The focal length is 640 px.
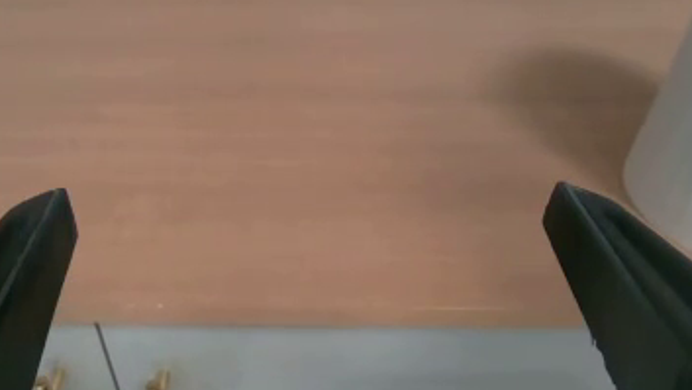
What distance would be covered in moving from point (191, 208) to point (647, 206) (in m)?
0.30

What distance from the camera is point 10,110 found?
1.713ft

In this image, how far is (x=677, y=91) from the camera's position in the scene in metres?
0.41

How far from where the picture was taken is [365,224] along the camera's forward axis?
436 mm

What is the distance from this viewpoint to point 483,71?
610 mm

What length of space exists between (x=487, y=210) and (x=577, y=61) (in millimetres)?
252

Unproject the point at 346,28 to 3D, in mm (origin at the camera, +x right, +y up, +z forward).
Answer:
(-3, 171, 670)

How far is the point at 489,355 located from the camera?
1.379 feet

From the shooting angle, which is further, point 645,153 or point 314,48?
point 314,48

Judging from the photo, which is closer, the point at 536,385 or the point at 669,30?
the point at 536,385

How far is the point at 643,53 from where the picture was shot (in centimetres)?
65.2

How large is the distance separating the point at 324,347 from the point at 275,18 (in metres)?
0.41

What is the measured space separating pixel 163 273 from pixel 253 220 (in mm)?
75

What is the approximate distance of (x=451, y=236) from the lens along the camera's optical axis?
433mm

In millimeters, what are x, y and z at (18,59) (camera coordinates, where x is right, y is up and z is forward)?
(-319, 133, 592)

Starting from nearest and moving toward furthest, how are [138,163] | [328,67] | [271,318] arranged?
1. [271,318]
2. [138,163]
3. [328,67]

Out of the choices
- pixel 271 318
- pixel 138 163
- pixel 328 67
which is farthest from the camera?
pixel 328 67

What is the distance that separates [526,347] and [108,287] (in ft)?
0.87

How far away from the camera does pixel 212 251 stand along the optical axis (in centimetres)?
40.6

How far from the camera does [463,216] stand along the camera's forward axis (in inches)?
17.62

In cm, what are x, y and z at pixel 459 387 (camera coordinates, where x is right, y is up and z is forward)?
(7.7, -13.3, 44.7)

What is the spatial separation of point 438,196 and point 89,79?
33.5 cm

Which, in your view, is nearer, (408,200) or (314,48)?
(408,200)
